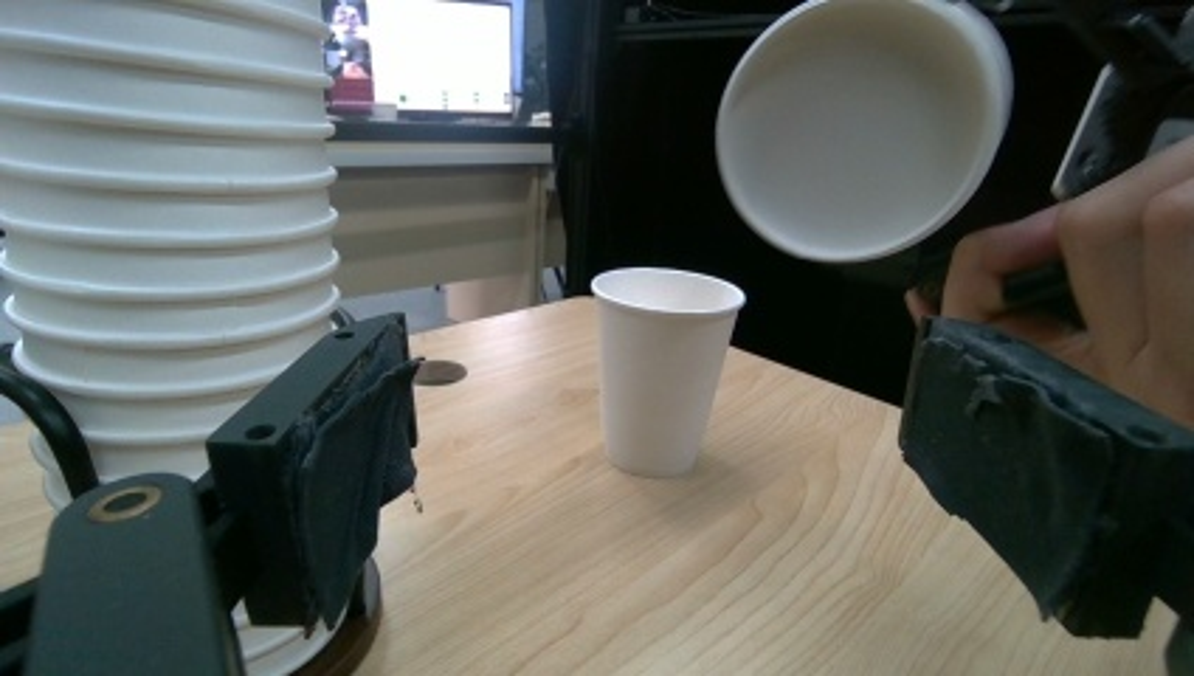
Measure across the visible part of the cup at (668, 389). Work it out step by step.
True size: about 12.7 cm
Endpoints: (668, 271), (668, 474)
Apparent size = 474 - 271 = 203 px
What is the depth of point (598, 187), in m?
1.570
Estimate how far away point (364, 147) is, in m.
1.499
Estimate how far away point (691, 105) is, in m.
1.410
